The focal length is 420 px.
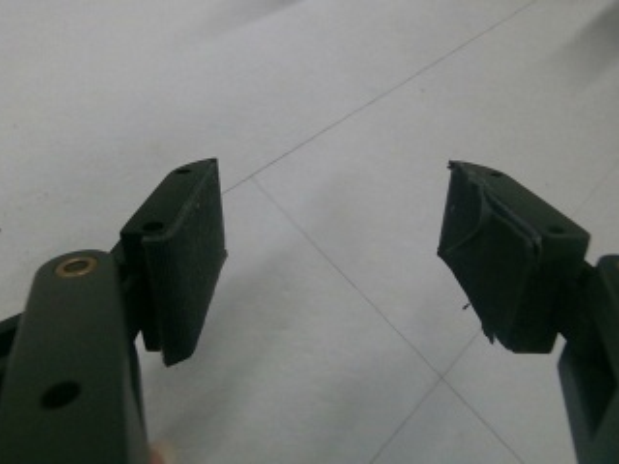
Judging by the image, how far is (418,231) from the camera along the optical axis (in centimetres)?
15.5

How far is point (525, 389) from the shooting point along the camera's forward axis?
135mm

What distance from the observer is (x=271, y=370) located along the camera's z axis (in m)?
0.12

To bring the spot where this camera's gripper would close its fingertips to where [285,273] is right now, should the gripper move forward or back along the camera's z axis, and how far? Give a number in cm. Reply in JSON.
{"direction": "forward", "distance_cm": 3.0}

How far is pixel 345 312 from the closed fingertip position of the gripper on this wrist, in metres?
0.04

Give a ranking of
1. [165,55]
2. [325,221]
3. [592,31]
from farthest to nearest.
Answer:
[592,31]
[165,55]
[325,221]

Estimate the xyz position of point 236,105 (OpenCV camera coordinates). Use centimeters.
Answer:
(-2.9, -5.1, 16.8)

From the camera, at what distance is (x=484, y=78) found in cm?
20.3

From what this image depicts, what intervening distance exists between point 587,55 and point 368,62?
5.18 inches

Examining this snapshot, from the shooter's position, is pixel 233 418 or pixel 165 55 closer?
pixel 233 418

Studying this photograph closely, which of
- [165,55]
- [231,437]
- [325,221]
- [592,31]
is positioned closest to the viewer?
[231,437]

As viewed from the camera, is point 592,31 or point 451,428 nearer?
point 451,428

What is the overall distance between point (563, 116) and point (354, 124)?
0.351 feet

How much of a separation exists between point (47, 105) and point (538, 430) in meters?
0.20

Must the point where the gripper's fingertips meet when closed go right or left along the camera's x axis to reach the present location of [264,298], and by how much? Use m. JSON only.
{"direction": "left", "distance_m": 0.018}

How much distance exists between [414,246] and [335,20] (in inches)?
4.85

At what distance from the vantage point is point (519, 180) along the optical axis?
0.576ft

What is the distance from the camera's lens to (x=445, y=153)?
17.5 centimetres

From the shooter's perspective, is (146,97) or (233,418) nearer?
(233,418)

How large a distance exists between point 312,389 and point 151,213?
0.07 meters

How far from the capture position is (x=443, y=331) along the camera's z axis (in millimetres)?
138

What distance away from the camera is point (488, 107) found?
19.4cm

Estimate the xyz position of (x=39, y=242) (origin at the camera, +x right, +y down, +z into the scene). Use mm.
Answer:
(-82, 3, 127)

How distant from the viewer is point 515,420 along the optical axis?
0.13m

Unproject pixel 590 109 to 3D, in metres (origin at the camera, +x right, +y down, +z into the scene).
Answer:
(0.140, -0.061, 0.208)

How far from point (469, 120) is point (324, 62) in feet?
0.23

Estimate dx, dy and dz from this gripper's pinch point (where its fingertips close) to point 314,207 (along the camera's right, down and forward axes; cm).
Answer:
(-0.2, -0.4, 4.4)
